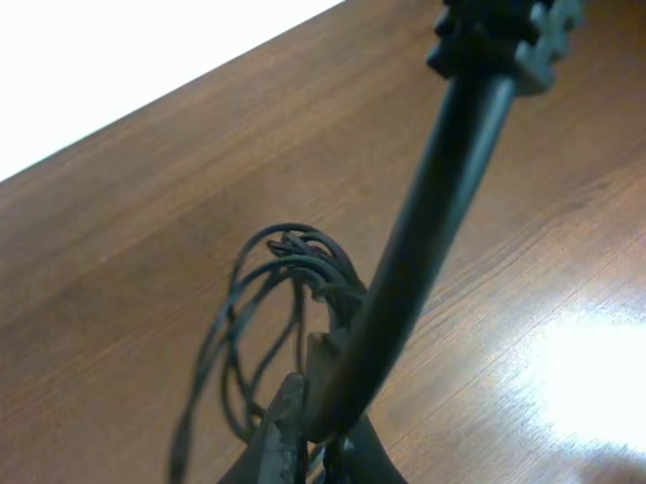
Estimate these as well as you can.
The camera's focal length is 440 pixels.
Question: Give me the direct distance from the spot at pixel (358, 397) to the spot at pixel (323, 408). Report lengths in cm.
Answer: Around 0.7 cm

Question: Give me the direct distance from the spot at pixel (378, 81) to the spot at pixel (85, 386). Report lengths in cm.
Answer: Around 50.1 cm

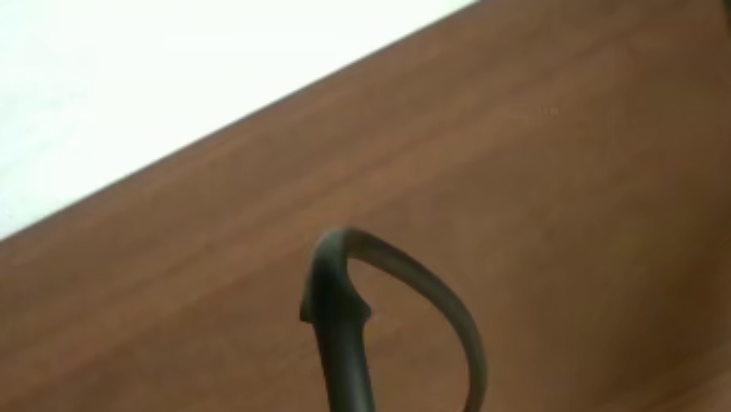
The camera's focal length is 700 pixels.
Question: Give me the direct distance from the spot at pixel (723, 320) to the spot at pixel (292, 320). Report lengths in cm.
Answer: Around 34.2 cm

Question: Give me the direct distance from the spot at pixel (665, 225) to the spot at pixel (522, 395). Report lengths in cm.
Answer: Around 18.8 cm

